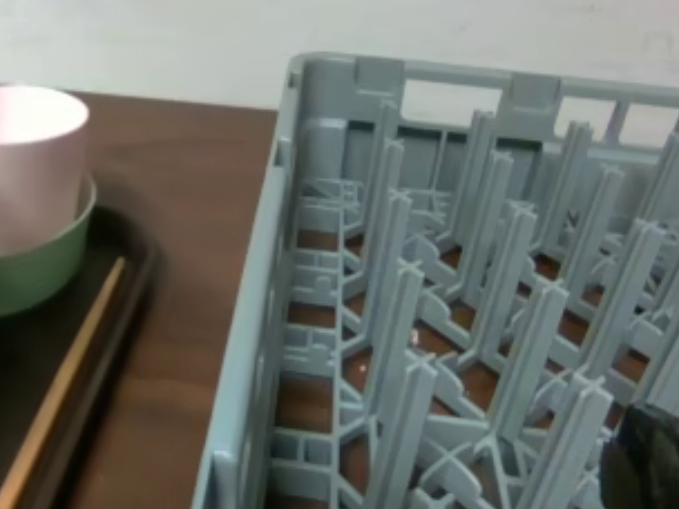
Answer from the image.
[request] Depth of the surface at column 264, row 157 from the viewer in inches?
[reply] Roughly 21.0 in
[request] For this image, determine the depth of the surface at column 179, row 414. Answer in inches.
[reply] Roughly 12.5 in
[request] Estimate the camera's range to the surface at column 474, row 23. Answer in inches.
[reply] Roughly 22.2 in
